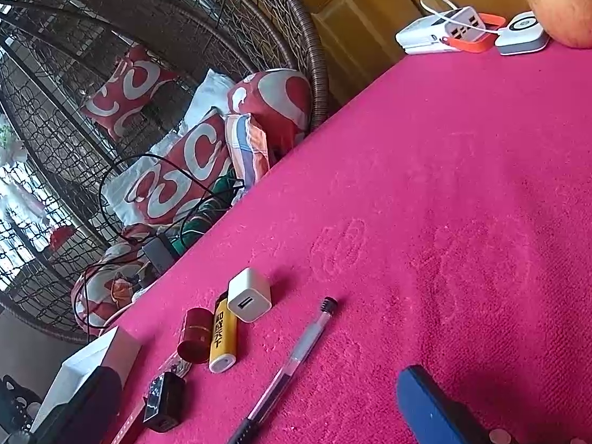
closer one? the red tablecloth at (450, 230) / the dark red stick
red tablecloth

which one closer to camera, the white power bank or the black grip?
black grip

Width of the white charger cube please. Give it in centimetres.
3.6

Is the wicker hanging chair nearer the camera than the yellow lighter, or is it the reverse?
yellow lighter

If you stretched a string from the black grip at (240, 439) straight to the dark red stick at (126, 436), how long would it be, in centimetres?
15.4

